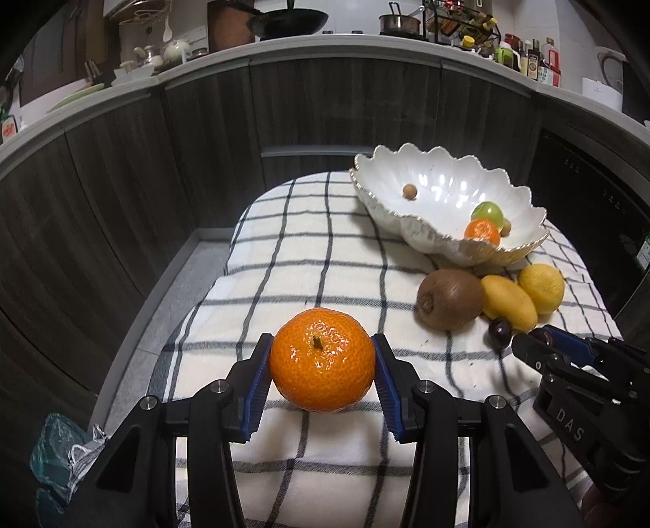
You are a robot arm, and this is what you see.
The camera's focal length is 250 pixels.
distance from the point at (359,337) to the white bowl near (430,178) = 39.2 cm
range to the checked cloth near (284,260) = 27.8 cm
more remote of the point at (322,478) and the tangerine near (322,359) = The point at (322,478)
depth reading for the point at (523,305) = 18.1 cm
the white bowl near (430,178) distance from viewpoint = 38.9 cm
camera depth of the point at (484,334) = 19.6 cm
